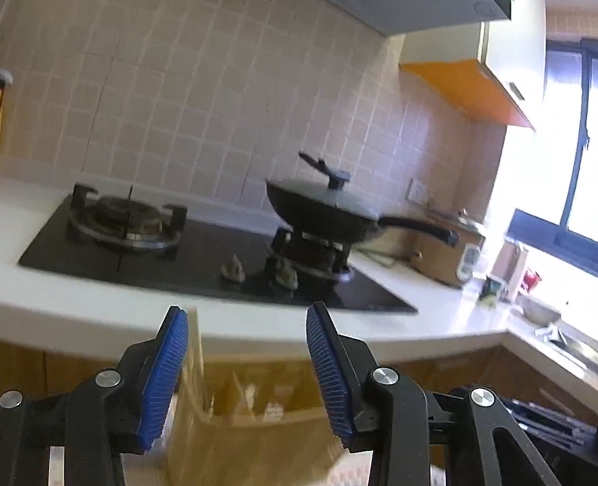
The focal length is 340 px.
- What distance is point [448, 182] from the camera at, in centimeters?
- It's about 136.8 centimeters away.
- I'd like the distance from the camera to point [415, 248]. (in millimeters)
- Around 1209 millimeters.
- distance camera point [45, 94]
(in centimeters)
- It's roughly 59.6 centimeters from the lens.
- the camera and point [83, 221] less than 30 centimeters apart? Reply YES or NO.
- NO.
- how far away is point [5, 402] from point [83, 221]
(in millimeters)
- Just about 542 millimeters.
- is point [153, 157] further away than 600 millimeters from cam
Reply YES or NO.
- YES.
